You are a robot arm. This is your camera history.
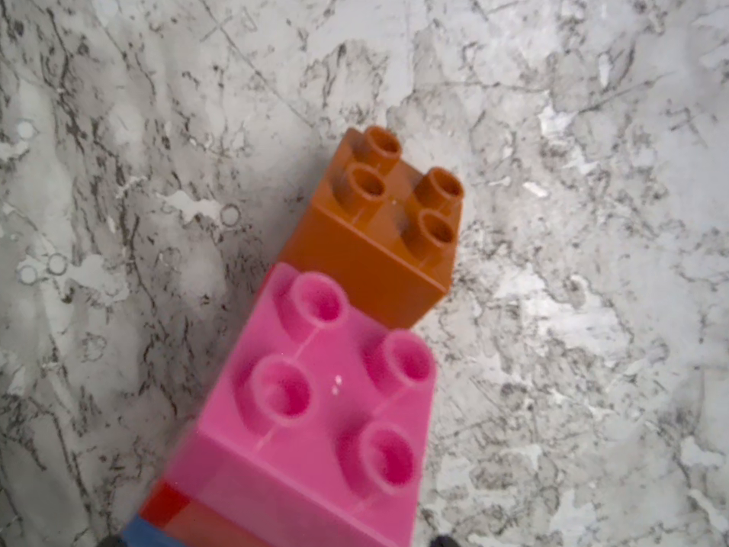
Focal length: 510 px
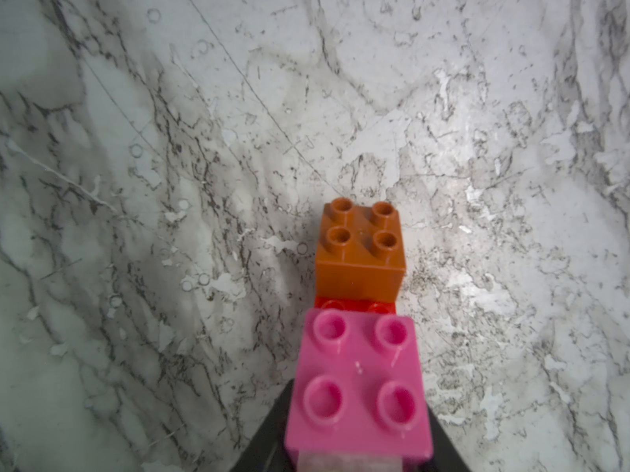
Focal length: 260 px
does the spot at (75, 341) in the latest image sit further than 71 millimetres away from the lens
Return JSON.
{"value": true}
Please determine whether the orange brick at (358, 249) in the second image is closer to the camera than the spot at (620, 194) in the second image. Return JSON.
{"value": true}
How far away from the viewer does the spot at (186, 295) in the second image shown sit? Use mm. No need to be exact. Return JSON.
{"value_mm": 122}
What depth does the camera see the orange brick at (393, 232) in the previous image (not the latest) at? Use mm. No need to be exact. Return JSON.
{"value_mm": 101}
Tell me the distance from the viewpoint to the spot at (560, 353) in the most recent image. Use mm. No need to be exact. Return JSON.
{"value_mm": 116}
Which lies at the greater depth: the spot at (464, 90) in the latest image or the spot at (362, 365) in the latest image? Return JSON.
{"value": "spot at (464, 90) in the latest image"}
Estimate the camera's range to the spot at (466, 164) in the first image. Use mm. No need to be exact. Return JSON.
{"value_mm": 134}
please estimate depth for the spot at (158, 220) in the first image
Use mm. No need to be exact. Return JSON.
{"value_mm": 120}
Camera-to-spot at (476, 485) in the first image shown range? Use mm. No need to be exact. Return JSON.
{"value_mm": 144}
